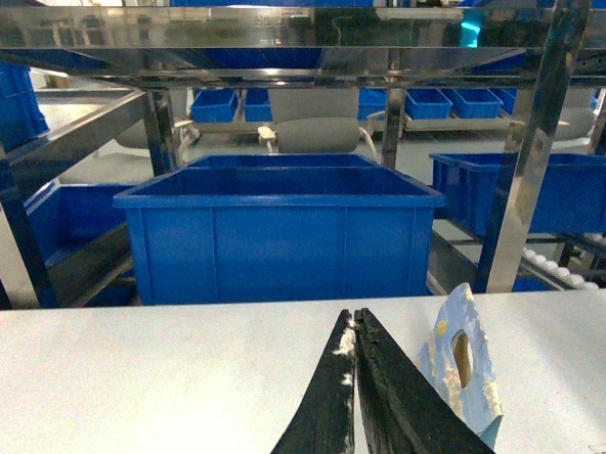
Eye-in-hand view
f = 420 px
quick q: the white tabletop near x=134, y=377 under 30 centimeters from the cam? No
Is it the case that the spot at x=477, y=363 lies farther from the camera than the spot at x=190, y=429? No
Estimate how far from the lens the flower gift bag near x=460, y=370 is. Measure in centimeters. 29.4
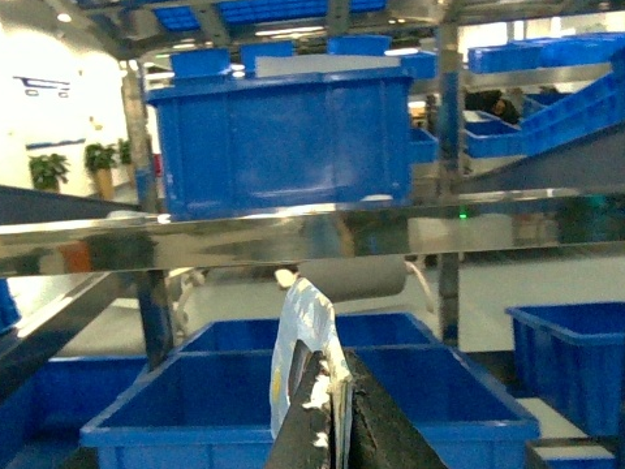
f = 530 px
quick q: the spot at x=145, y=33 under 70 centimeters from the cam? No
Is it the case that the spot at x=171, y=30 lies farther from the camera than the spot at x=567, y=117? Yes
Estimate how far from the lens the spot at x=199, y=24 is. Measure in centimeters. 100.0
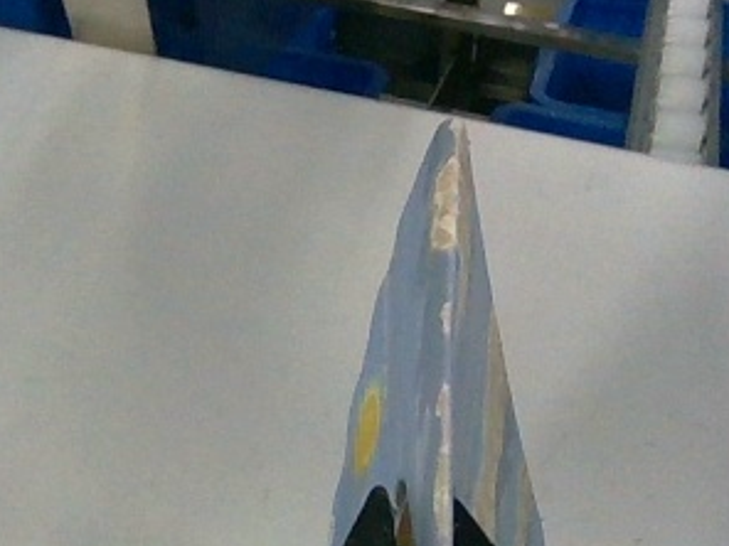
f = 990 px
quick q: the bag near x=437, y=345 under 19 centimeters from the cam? Yes
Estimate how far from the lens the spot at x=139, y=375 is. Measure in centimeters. 29.4
